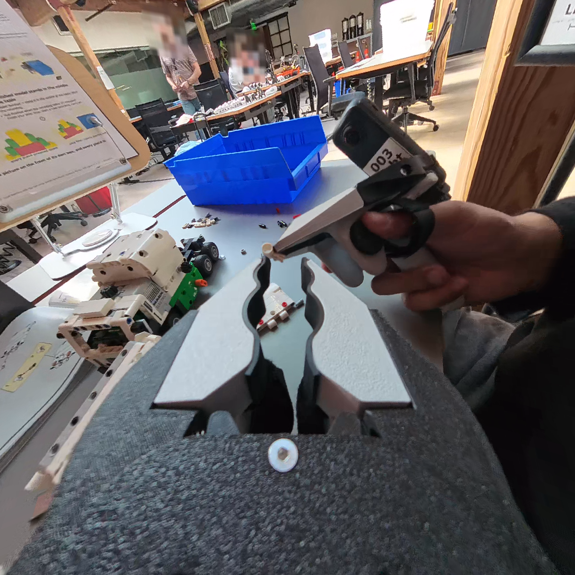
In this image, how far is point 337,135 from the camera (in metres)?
0.23

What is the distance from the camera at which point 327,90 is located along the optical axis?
8.574 feet

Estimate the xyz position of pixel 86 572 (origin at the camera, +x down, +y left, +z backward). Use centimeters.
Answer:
(4.3, 3.0, -3.6)

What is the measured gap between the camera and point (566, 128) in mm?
514

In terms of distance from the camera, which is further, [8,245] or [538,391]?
[8,245]

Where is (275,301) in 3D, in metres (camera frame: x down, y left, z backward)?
(0.015, 0.013, -0.268)

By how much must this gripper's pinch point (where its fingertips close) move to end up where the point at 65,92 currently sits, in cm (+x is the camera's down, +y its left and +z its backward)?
(-33.1, 39.3, -27.4)

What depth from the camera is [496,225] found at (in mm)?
169

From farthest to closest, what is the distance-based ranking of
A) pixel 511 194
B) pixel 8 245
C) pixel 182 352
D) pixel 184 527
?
pixel 8 245 → pixel 511 194 → pixel 182 352 → pixel 184 527

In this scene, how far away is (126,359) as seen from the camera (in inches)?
7.17

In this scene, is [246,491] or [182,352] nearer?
[246,491]

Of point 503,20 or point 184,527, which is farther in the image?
point 503,20

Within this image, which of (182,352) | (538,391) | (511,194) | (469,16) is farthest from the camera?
(469,16)

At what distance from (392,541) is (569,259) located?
0.24m

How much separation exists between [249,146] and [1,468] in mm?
679

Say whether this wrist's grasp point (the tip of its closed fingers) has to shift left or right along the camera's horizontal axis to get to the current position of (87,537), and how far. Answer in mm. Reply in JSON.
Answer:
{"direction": "left", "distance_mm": 33}

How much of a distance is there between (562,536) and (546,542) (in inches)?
0.49

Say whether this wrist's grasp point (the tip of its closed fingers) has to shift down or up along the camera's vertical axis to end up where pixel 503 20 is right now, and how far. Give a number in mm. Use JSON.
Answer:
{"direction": "up", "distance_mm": 516}

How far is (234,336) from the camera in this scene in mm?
83

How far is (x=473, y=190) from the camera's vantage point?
2.125 feet

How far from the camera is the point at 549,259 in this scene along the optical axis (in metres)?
0.18

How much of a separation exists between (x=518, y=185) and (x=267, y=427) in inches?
32.06

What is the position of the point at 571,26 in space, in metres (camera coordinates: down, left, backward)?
(-0.384, -0.418, -0.355)

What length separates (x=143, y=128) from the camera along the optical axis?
157.34 inches

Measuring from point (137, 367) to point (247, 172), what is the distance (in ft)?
1.47

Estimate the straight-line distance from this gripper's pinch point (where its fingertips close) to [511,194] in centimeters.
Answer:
77.8

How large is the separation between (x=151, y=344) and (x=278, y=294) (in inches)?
5.29
